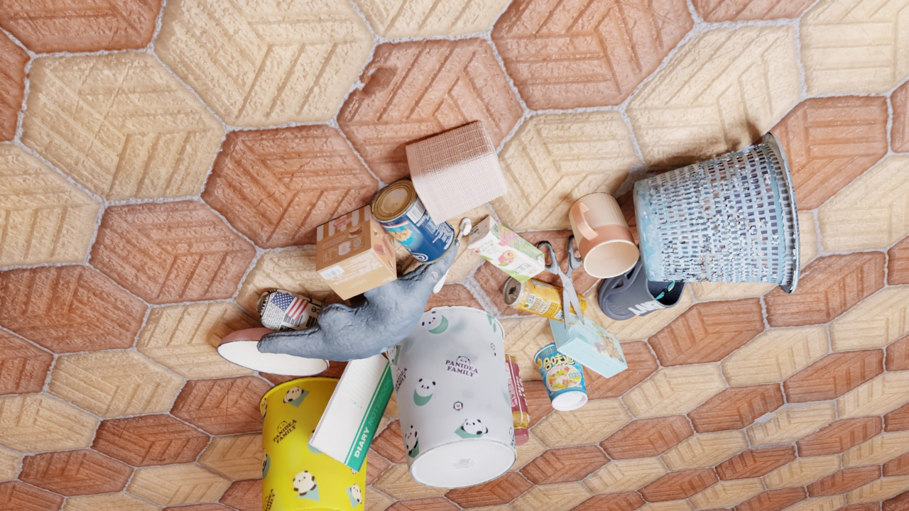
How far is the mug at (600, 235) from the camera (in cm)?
97.8
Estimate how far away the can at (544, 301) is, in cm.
113.4
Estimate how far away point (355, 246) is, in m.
0.93
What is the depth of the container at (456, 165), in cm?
87.6
